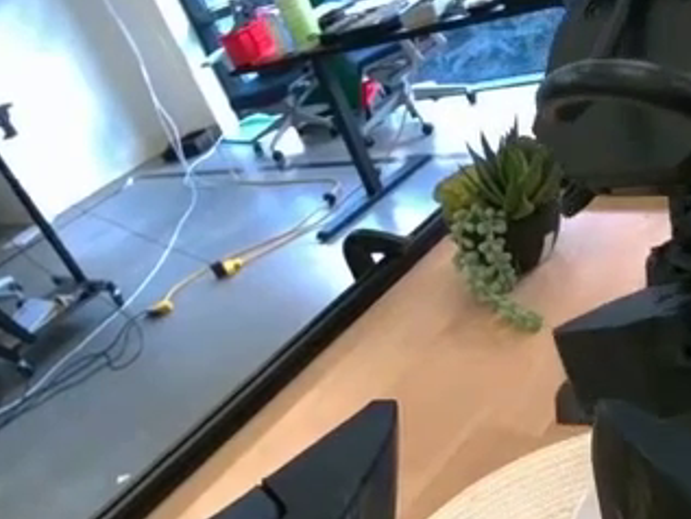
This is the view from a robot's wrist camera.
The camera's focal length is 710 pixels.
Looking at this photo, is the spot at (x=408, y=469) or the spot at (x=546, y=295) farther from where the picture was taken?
The spot at (x=546, y=295).
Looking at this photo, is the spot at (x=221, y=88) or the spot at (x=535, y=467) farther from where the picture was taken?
The spot at (x=221, y=88).
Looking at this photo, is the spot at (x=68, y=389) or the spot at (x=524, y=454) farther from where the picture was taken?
The spot at (x=68, y=389).
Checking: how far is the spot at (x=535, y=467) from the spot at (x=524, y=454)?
19mm.
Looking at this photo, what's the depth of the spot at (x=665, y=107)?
179mm.
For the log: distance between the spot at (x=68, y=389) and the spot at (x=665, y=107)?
2911mm.
